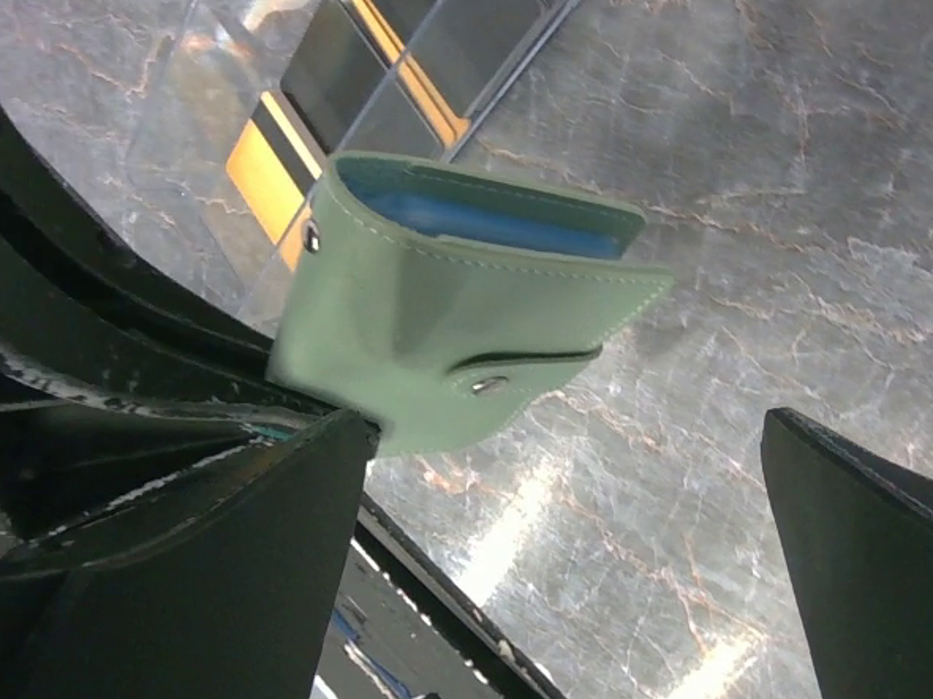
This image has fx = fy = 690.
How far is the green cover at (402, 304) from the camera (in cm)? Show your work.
Physical size ≈ 7.4 cm
Endpoints: (294, 277), (598, 353)
Apparent size = √((598 − 294)² + (353 − 277)²) = 313 px
Depth = focal length × physical size / apparent size = 690 × 7.4 / 313 = 16.3 cm
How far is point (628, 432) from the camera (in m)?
0.272
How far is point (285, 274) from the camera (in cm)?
36.1
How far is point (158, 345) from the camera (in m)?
0.136
